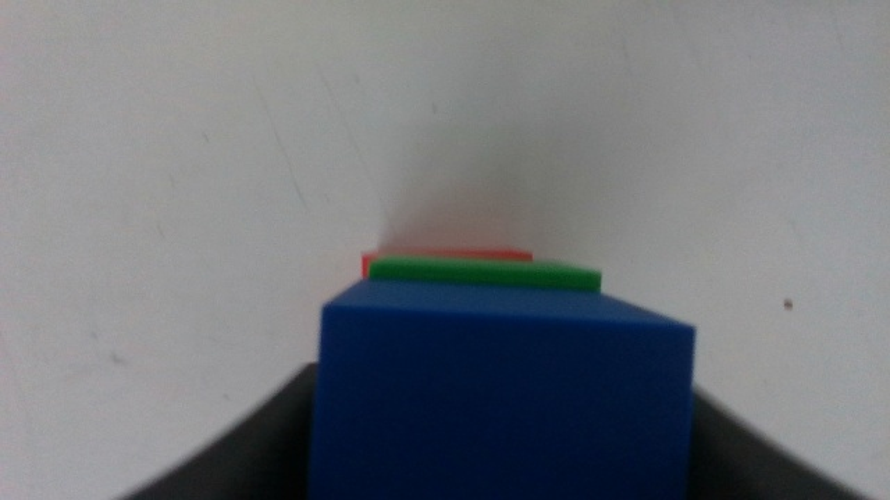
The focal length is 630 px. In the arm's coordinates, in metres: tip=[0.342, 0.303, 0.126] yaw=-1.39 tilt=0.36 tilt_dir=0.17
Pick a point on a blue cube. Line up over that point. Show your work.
Blue cube: pixel (502, 389)
Going straight down, the gripper lands at: (480, 416)
Error right in the image ≈ 0.002 m
Error up in the image ≈ 0.009 m
Image right, in the arm's axes = (cos(yaw), sin(yaw)) = (cos(-1.39), sin(-1.39)) = (0.180, -0.984)
Image up, in the arm's axes = (-sin(yaw), cos(yaw)) = (0.984, 0.180)
Move = error right × image right + error up × image up = 0.002 × (0.180, -0.984) + 0.009 × (0.984, 0.180) = (0.009, 0.000) m
New position = tip + move = (0.342, 0.303) + (0.009, 0.000) = (0.351, 0.303) m
Distance to move = √(0.009² + 0.000²) = 0.009 m
Already lined up (within 0.02 m)? 0.009 < 0.02, so yes
